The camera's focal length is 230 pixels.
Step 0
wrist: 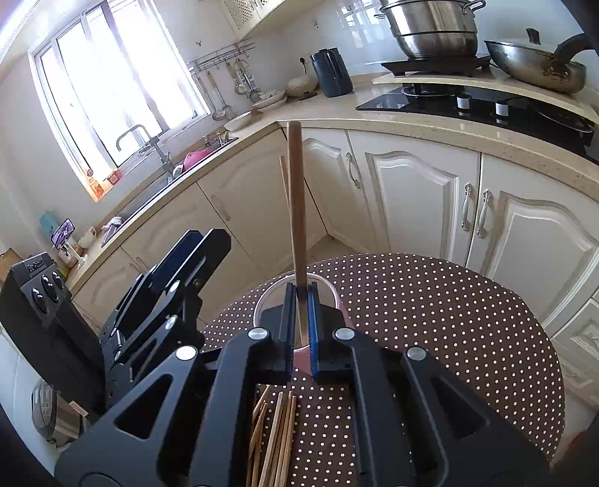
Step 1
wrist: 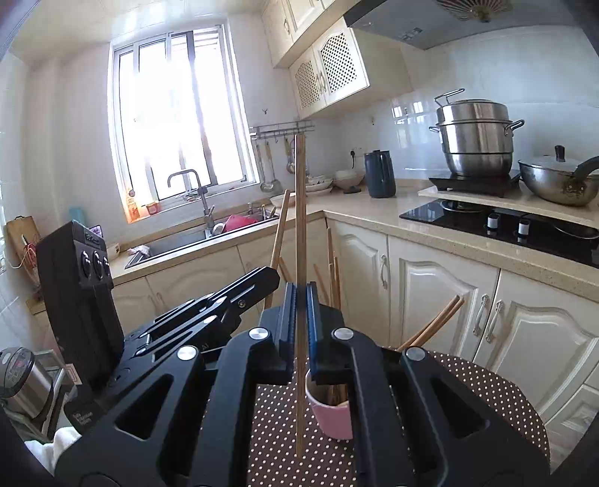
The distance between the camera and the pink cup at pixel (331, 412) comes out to 0.191 m.
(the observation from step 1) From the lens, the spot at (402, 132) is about 1.092 m away.
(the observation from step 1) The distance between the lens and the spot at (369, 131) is 1.318 m.
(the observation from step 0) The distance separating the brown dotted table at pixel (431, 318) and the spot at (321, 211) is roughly 0.954 m.
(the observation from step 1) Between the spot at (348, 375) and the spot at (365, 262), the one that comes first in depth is the spot at (348, 375).
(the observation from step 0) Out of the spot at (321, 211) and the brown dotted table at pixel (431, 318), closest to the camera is the brown dotted table at pixel (431, 318).
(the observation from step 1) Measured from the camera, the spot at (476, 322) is 0.453 m away.
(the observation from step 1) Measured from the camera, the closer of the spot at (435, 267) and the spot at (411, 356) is the spot at (411, 356).
